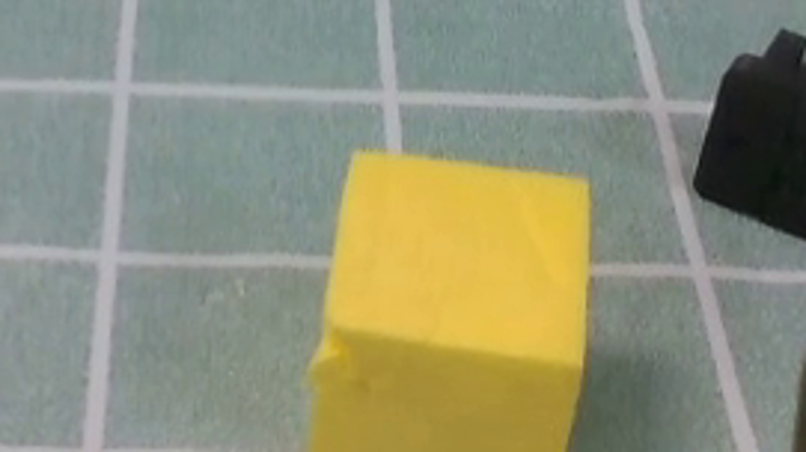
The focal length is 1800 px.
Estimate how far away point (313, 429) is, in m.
0.252
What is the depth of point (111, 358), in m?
0.277
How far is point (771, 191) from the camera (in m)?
0.300
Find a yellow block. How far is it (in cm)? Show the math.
Location: (453, 334)
Edge pixels: (323, 307), (584, 354)
Apparent size = √((584 - 323)² + (354 - 307)²) = 265 px
Actual size ≈ 3.5 cm
Depth = focal length × actual size / apparent size = 1800 × 3.5 / 265 = 23.8 cm
